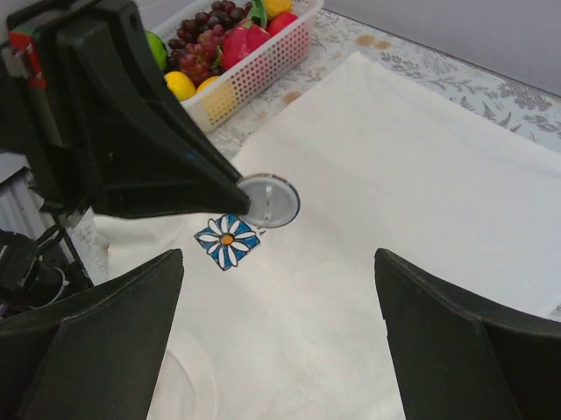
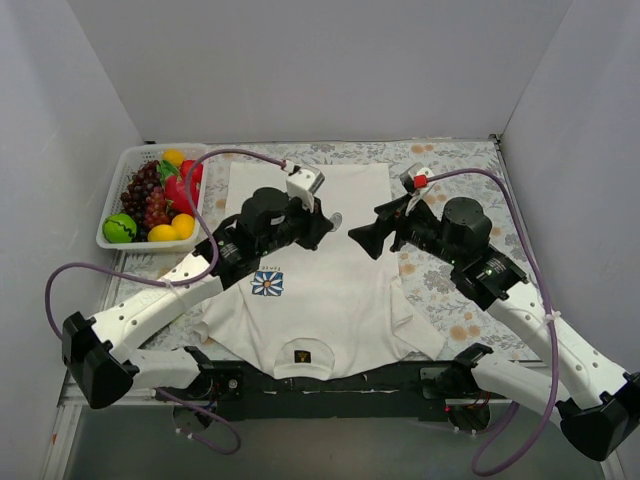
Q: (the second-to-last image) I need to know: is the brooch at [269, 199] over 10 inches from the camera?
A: no
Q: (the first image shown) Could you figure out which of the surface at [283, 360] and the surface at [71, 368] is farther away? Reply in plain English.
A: It would be the surface at [283, 360].
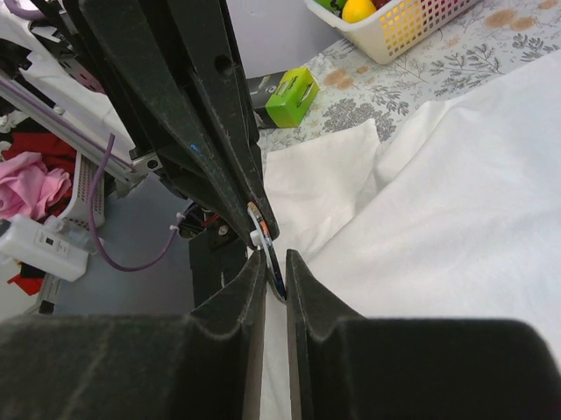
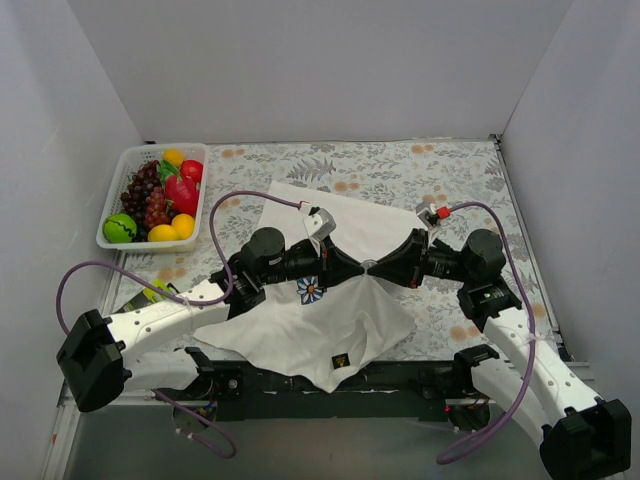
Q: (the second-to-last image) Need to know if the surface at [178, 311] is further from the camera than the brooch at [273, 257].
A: yes
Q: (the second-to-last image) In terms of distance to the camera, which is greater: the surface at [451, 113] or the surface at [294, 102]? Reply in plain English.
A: The surface at [294, 102] sits farther back.
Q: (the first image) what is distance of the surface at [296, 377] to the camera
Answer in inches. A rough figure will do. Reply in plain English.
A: I'd say 15 inches.
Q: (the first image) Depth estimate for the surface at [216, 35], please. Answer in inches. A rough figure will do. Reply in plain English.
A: The depth is 24 inches.
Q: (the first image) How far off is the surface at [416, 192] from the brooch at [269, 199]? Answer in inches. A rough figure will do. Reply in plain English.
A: About 13 inches, straight-line.
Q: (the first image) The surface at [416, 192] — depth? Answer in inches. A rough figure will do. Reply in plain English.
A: Somewhere near 19 inches.
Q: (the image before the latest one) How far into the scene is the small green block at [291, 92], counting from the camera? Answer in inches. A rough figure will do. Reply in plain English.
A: About 23 inches from the camera.
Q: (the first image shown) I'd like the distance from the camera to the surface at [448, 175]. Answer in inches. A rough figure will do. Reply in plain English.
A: It's roughly 19 inches from the lens.
